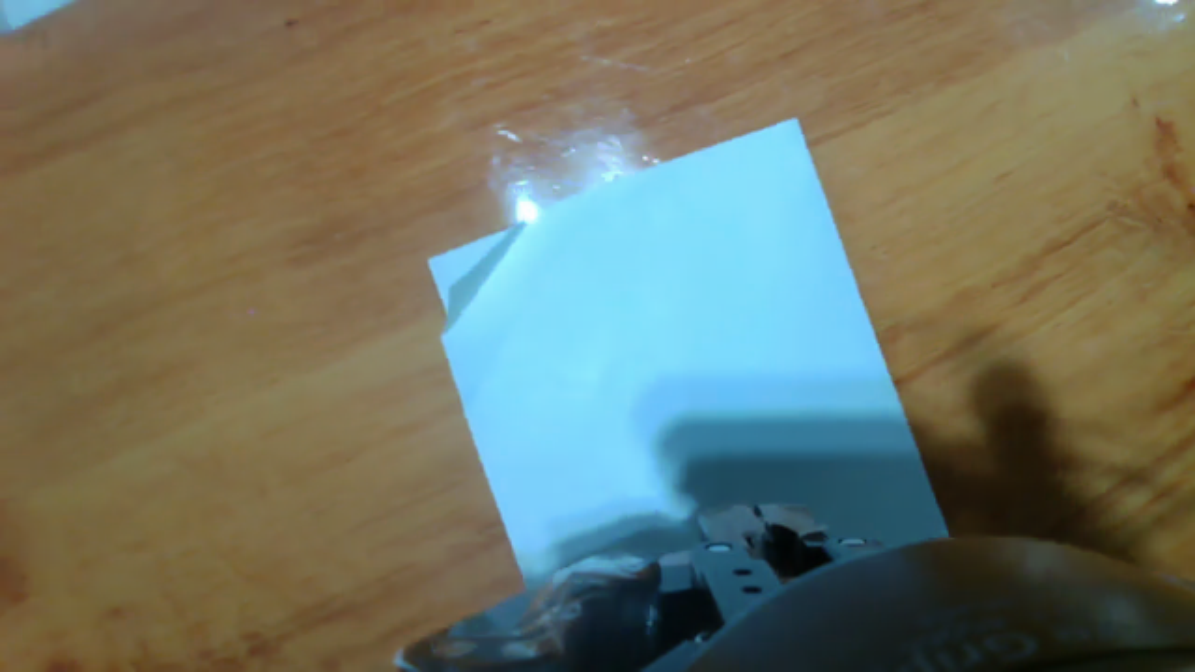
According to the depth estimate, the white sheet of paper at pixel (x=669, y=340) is 31 cm from the camera.
